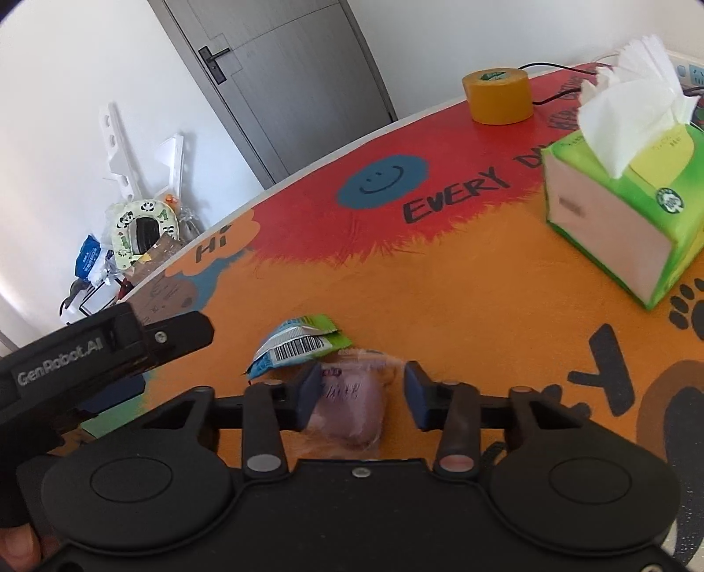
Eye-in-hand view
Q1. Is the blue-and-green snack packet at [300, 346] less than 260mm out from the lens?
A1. Yes.

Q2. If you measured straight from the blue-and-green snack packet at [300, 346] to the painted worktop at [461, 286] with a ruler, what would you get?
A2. The distance is about 100mm.

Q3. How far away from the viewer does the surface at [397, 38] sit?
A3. 1082mm.

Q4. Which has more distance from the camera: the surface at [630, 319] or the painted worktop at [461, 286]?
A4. The painted worktop at [461, 286] is the farther one.

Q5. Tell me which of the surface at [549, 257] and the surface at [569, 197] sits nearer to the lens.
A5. The surface at [569, 197] is closest.

